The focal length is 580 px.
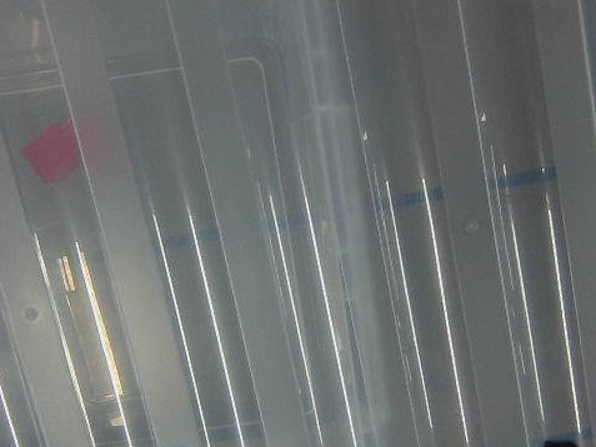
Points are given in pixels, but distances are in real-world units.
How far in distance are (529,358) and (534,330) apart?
1.7cm

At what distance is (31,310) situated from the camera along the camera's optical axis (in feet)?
1.110

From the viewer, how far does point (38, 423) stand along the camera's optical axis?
1.137 ft

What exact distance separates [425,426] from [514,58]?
211 millimetres

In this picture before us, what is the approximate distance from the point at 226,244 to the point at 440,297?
124 mm

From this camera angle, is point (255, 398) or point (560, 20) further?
point (255, 398)

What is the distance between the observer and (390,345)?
1.079 ft

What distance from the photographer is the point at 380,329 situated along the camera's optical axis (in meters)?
0.328

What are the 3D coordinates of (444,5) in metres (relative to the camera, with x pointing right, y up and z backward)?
(0.076, 0.114, -0.306)

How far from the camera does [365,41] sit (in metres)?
0.312

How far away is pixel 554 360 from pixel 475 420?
57 millimetres

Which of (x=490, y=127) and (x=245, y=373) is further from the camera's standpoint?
(x=245, y=373)

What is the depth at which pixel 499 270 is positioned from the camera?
1.046 feet

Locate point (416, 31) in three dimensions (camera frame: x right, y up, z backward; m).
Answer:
(0.063, 0.101, -0.308)

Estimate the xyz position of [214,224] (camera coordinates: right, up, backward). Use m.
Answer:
(-0.047, 0.000, -0.329)

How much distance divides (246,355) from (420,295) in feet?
0.347

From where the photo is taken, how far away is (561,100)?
306 mm

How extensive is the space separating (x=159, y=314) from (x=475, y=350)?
0.597ft

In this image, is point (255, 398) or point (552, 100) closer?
point (552, 100)

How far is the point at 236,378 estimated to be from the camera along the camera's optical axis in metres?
0.338

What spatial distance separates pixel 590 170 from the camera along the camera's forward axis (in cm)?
30.9
